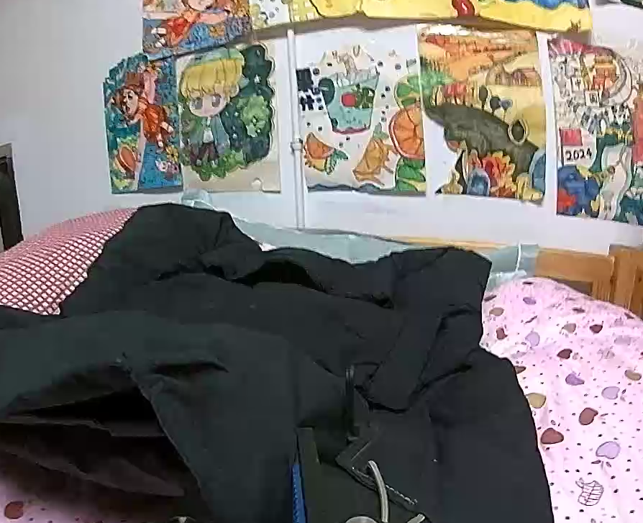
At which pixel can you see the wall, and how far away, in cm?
[361, 37], 86.8 cm

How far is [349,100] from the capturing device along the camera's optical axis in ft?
2.980

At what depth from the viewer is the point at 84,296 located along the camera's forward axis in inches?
18.11

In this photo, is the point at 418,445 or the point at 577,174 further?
the point at 577,174

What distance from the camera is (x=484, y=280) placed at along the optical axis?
540 millimetres

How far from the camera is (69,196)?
3.910 ft

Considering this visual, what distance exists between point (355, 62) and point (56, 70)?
0.913m

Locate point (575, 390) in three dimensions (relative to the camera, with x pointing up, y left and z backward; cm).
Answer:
(-10.3, -23.1, -33.6)

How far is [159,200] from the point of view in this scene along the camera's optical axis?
109.1 cm

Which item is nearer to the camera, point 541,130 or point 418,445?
point 418,445

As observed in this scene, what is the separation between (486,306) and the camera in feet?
1.770

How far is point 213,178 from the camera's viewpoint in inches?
40.74

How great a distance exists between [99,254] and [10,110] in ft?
3.764

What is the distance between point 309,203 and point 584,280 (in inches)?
24.07

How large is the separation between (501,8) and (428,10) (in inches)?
6.18

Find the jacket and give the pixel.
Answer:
(229,347)

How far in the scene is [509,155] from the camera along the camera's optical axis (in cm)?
84.0

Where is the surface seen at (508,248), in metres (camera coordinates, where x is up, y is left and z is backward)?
(0.033, -0.346, -0.772)
